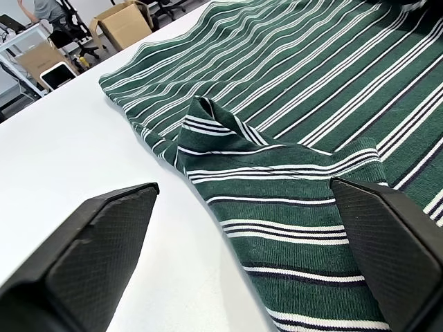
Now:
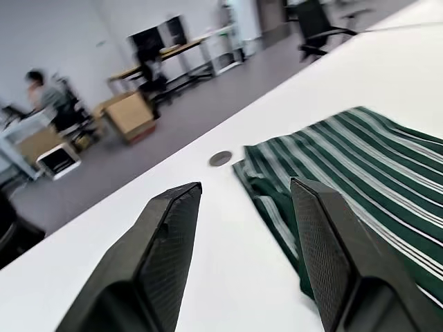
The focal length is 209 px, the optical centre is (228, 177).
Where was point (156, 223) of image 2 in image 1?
on the gripper
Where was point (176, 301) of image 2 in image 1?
on the gripper
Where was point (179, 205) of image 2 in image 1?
on the gripper
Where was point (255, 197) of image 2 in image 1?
moved
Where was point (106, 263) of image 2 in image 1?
on the gripper
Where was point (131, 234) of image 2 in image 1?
on the gripper
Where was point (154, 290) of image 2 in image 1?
on the gripper
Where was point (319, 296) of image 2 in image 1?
on the gripper
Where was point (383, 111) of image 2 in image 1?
out of view
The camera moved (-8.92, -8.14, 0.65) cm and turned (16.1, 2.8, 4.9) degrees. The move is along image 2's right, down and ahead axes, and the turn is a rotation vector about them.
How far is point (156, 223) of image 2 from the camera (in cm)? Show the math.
In image 1: it moves with the camera, so can't triangulate
Depth ≈ 6.4 cm
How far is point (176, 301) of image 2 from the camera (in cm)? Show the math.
In image 1: it moves with the camera, so can't triangulate
Depth ≈ 7.1 cm
